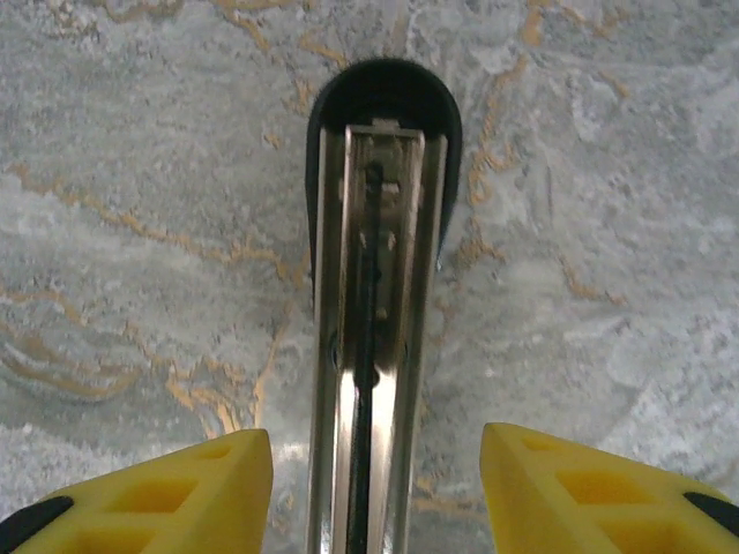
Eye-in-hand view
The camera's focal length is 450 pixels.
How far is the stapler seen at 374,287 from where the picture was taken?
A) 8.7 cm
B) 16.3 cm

A)

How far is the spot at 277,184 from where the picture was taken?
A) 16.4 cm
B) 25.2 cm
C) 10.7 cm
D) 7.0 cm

C)

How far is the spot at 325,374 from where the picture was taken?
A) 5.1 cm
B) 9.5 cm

B)

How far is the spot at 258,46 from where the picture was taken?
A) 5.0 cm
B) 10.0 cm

B)

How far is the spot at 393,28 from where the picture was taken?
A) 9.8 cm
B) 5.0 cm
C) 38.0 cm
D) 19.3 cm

A)

